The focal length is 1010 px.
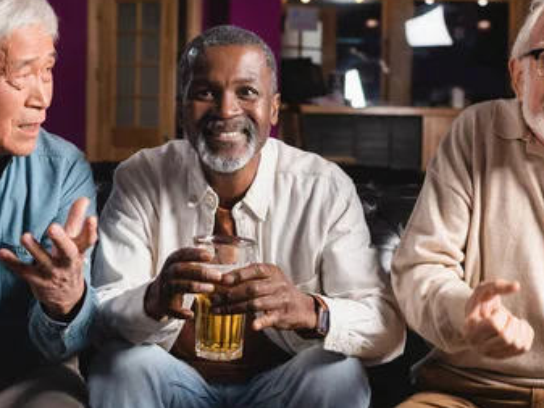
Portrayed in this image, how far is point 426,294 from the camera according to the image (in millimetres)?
2027

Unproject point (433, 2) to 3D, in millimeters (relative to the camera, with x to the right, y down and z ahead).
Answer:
(1645, -2058, 10320)

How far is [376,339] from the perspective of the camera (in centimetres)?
206

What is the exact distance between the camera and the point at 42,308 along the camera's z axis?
6.19ft

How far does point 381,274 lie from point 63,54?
638cm

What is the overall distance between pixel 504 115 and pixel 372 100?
8131 millimetres

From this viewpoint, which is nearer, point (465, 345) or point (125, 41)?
point (465, 345)

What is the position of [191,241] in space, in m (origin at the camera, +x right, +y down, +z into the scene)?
(-0.18, 0.08, 2.22)

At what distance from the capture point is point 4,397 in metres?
2.01

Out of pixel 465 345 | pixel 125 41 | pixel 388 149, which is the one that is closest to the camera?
pixel 465 345

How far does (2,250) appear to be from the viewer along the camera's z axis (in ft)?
5.57

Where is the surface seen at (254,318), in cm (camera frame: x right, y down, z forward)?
(-4, 23, 202)

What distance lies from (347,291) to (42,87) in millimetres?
762

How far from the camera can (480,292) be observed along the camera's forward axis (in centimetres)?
177

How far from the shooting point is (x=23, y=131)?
6.51 feet

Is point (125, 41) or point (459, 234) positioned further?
point (125, 41)

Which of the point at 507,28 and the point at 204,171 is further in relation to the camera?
the point at 507,28

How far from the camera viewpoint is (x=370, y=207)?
276 centimetres

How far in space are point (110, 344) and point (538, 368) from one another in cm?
88

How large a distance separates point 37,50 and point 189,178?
0.45 metres

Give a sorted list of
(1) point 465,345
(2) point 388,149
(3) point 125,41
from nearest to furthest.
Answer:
(1) point 465,345, (3) point 125,41, (2) point 388,149

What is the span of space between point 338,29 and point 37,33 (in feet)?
28.0

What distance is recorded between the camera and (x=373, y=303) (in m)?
2.12
